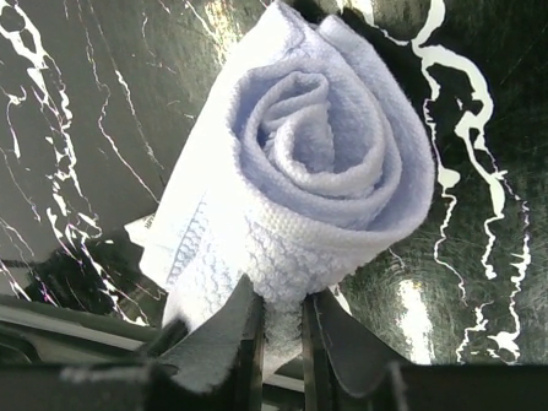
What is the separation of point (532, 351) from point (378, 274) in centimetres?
6.2

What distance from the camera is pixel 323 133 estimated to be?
0.402 ft

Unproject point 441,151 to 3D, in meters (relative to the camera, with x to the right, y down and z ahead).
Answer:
(0.052, -0.017, 0.148)

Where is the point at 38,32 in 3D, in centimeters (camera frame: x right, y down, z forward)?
(-10.1, -7.4, 21.0)

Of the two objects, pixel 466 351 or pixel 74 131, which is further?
pixel 74 131

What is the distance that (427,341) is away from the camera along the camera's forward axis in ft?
0.629

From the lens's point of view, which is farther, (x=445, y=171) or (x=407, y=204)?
(x=445, y=171)

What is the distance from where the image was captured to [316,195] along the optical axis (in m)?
0.114

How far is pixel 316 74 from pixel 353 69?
0.014 m

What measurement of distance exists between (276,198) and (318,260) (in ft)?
0.062

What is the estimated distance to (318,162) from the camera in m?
0.121

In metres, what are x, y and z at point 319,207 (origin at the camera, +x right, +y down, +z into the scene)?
(0.011, 0.001, 0.113)

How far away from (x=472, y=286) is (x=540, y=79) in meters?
0.076

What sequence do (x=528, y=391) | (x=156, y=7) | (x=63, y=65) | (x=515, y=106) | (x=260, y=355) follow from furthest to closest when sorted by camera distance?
(x=63, y=65) > (x=156, y=7) > (x=515, y=106) > (x=260, y=355) > (x=528, y=391)

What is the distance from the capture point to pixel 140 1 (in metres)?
0.175

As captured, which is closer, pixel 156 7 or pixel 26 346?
pixel 156 7

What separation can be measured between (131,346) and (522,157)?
0.277 m

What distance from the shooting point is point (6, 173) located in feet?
0.938

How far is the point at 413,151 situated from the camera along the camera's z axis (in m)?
0.127

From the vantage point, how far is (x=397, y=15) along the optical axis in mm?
134

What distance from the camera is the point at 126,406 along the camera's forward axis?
33 millimetres

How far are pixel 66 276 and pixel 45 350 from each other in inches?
4.49

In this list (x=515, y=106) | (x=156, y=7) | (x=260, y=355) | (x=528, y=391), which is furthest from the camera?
(x=156, y=7)
